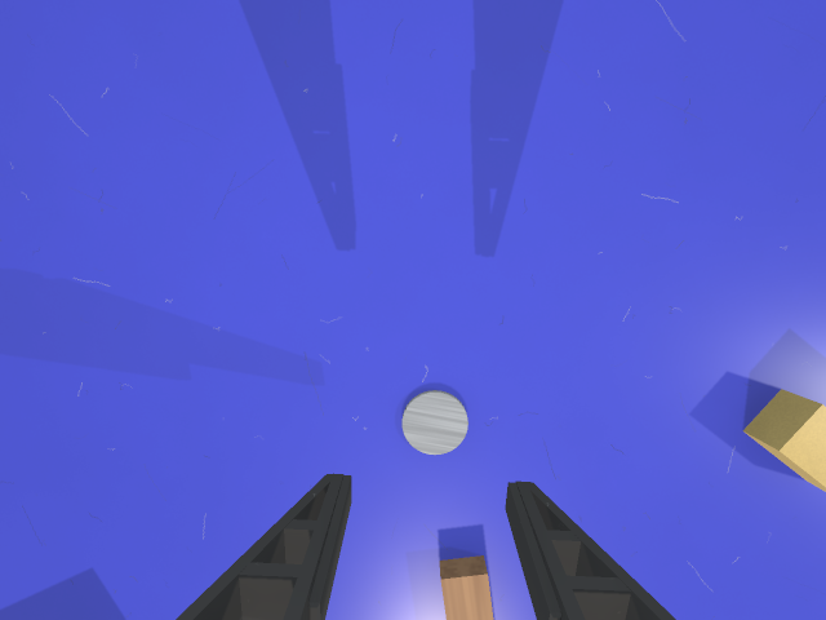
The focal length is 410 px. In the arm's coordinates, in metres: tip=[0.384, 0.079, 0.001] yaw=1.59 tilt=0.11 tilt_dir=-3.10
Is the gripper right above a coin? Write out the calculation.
Coin: pixel (435, 423)
Spot straight below the gripper: (425, 423)
Error right in the picture ~ 0.004 m
Error up in the picture ~ 0.001 m
Picture right, in the arm's axes = (cos(yaw), sin(yaw)) = (cos(1.59), sin(1.59)) = (-0.019, 1.000)
Picture up, in the arm's axes = (-sin(yaw), cos(yaw)) = (-1.000, -0.019)
Move = error right * picture right + error up * picture up = 0.004 * (-0.019, 1.000) + 0.001 * (-1.000, -0.019) = (-0.001, 0.004) m
Goal = tip + move = (0.384, 0.079) + (-0.001, 0.004) = (0.383, 0.083) m
Length of the move = sqrt((-0.001)**2 + 0.004**2) = 0.004 m
Lined up (within 0.02 m)? 0.004 < 0.02, so yes
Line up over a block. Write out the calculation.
Block: pixel (794, 434)
Spot straight below the gripper: (425, 423)
Error right in the picture ~ 0.117 m
Error up in the picture ~ 0.008 m, ignoring height (the point only appears below the landing spot because of the viewpoint)
Picture right, in the arm's axes = (cos(yaw), sin(yaw)) = (cos(1.59), sin(1.59)) = (-0.019, 1.000)
Picture up, in the arm's axes = (-sin(yaw), cos(yaw)) = (-1.000, -0.019)
Move = error right * picture right + error up * picture up = 0.117 * (-0.019, 1.000) + 0.008 * (-1.000, -0.019) = (-0.010, 0.117) m
Goal = tip + move = (0.384, 0.079) + (-0.010, 0.117) = (0.374, 0.196) m
Length of the move = sqrt((-0.010)**2 + 0.117**2) = 0.117 m
Lined up before the move (within 0.02 m)? 0.117 >= 0.02, so no
